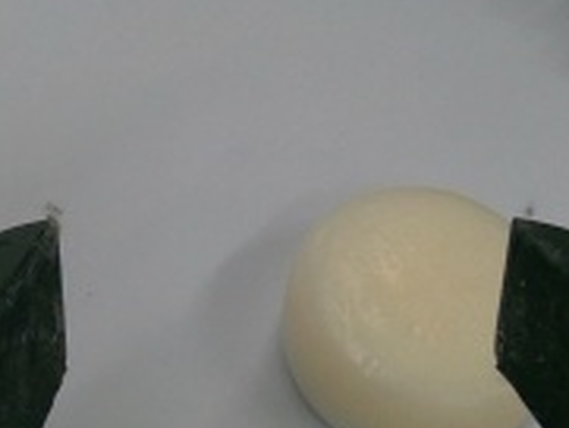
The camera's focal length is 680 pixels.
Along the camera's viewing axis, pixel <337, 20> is 0.278 m out.
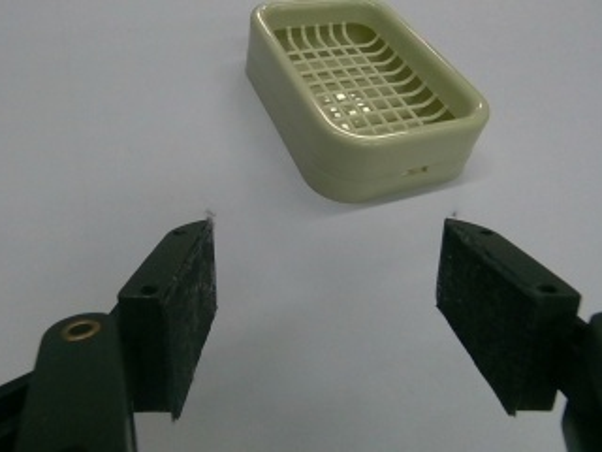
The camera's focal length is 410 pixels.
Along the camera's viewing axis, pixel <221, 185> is 0.177 m out.
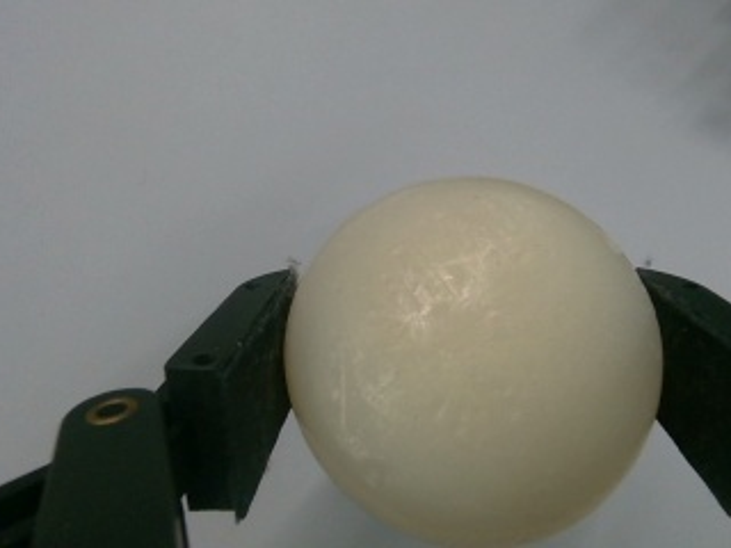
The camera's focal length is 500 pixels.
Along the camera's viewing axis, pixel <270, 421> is 0.082 m out.
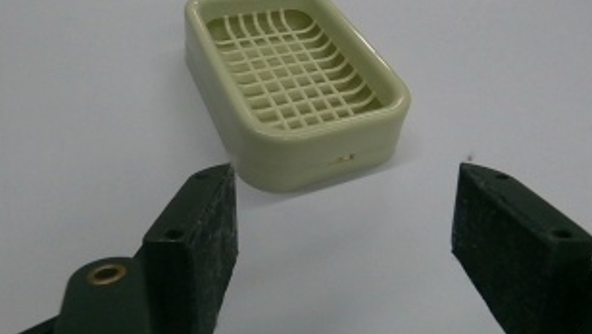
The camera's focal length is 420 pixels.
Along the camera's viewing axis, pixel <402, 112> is 0.190 m out.
